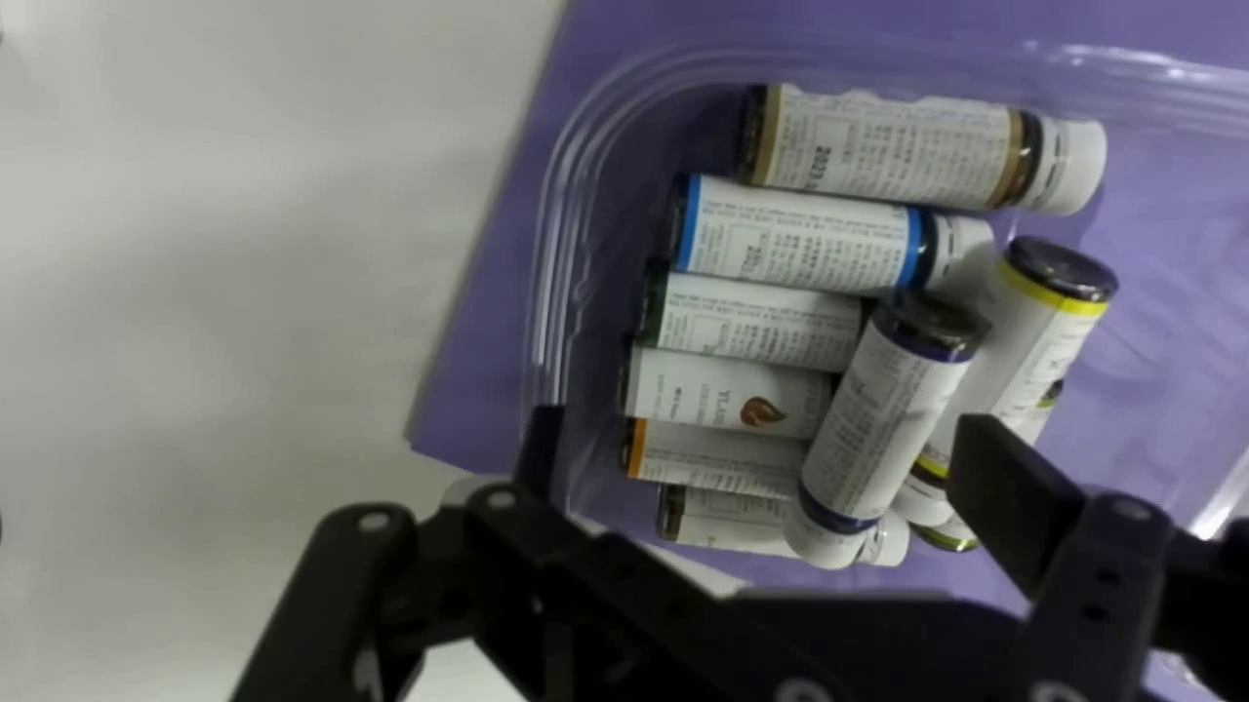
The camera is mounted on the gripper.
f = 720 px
will need to grip the purple-banded bottle at x=883, y=420, how wide is it
1: 6 mm 2: 23 mm 3: 12 mm
2
Looking at this photo, is the purple sheet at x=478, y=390 or the yellow-banded bottle at x=1020, y=352 farther from where the picture was taken?
1: the yellow-banded bottle 2: the purple sheet
2
